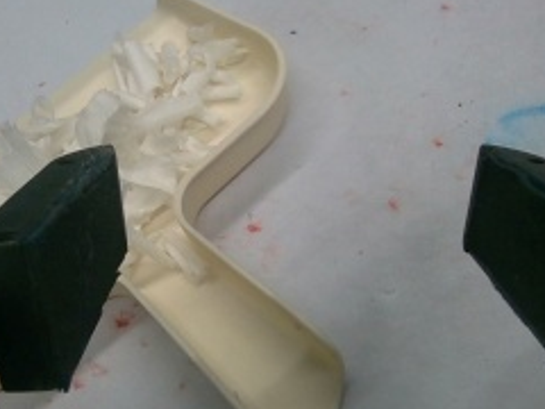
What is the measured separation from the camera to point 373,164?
16.7 centimetres

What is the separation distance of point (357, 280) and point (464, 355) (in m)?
0.035

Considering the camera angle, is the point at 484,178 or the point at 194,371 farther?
the point at 194,371

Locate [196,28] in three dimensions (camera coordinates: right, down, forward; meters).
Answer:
(-0.031, -0.072, 0.201)

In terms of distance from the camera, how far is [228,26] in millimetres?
191

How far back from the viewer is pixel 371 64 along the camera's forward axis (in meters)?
0.192

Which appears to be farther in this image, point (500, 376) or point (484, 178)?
point (500, 376)

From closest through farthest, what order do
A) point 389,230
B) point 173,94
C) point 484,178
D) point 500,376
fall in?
1. point 484,178
2. point 500,376
3. point 389,230
4. point 173,94

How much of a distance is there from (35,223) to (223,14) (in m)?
0.143

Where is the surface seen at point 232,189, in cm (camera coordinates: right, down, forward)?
(-1.4, -0.5, 17.1)

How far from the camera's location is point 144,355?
14.3cm

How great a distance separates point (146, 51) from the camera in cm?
19.6

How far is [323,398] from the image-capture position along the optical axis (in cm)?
12.8

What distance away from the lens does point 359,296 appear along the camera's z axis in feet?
0.467

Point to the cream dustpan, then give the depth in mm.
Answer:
(244,323), 143 mm

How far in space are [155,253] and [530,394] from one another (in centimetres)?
11.1

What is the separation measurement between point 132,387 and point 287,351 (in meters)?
0.045

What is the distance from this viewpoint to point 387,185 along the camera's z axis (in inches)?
6.35
